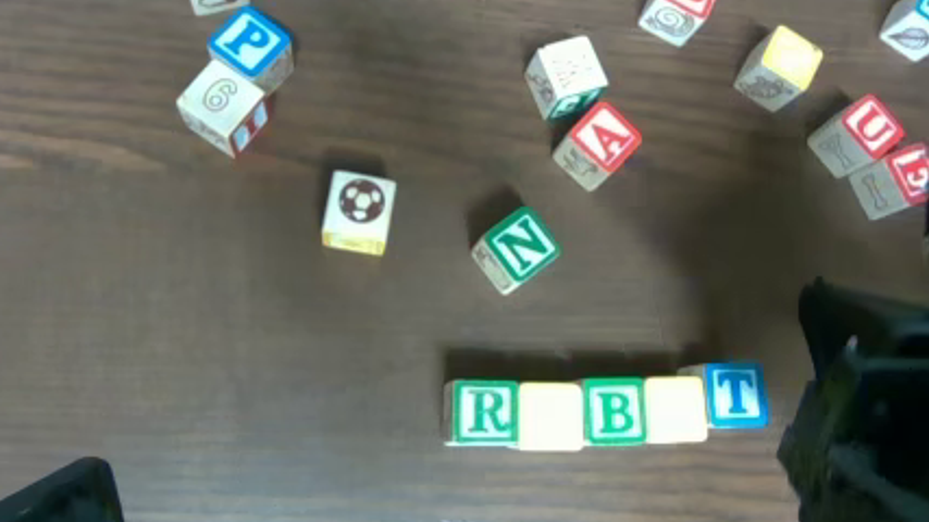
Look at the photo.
Question: Which side of the blue-bordered cube at column 249, row 44, right or left from the camera's view, can a gripper come in from sideways with no risk of bumping the yellow-faced block at column 549, row 401?
Answer: Left

Question: In this photo, which way should my eyes move to go from the yellow-faced block at column 549, row 401 to the blue-bordered cube at column 249, row 44, left or right?
Answer: Left

